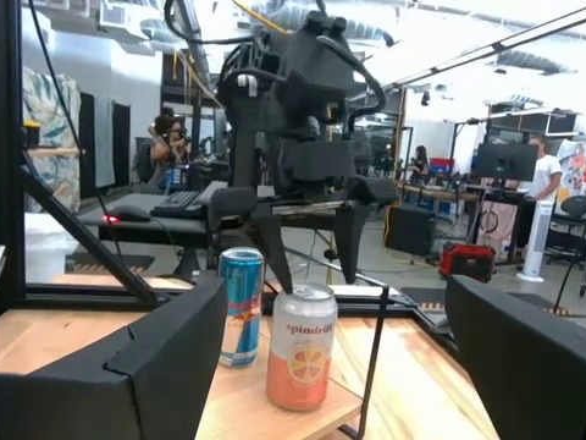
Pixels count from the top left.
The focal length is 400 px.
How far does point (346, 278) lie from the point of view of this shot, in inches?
~15.8in.
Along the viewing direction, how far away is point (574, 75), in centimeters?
~507.5cm.
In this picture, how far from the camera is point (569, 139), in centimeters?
~505.1cm.
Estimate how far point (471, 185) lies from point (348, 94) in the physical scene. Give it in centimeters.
~488.0cm.
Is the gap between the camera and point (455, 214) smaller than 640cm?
Yep.
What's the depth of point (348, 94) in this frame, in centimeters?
~34.2cm.
